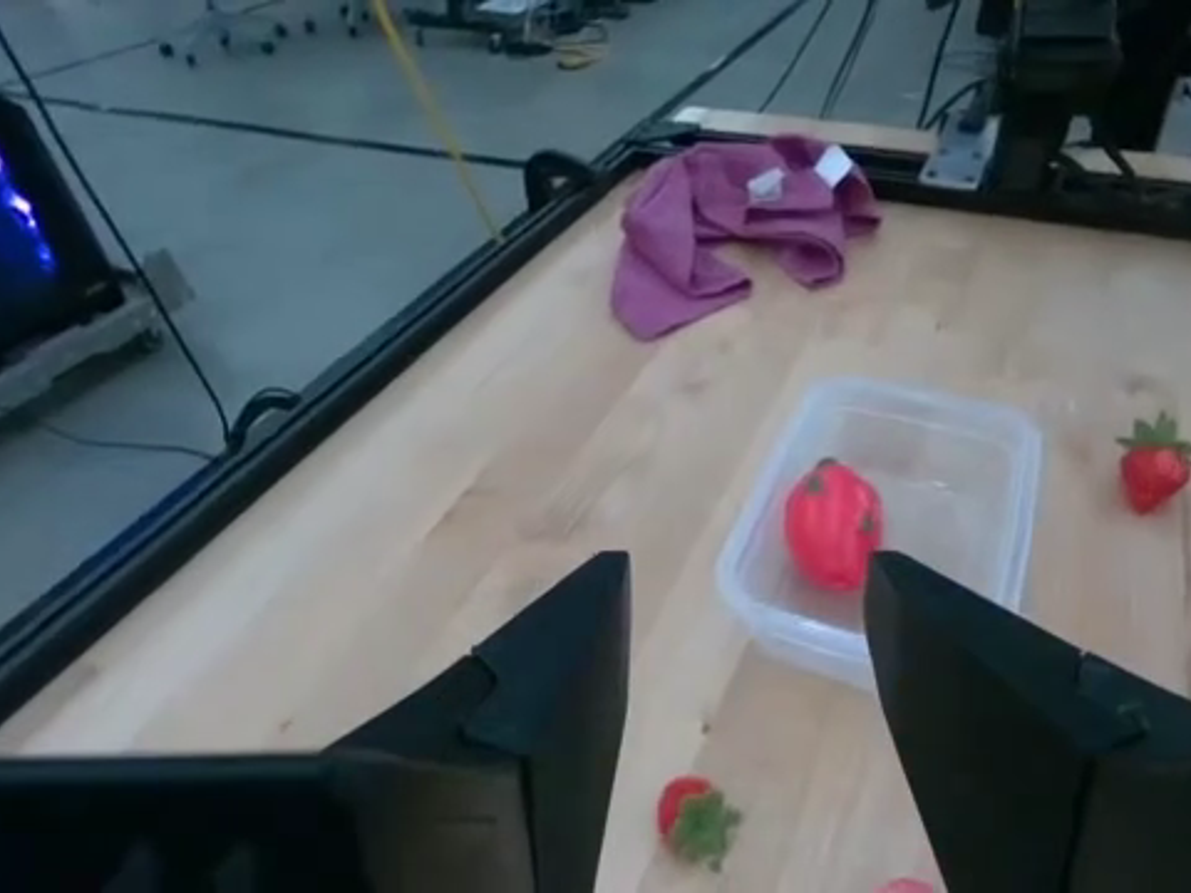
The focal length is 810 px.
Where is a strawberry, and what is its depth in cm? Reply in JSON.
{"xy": [1157, 460], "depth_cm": 41.3}
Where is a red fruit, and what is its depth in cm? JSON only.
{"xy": [832, 504], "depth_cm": 37.3}
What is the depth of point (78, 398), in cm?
202.4
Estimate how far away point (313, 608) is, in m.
0.40
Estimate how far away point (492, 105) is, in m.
3.39
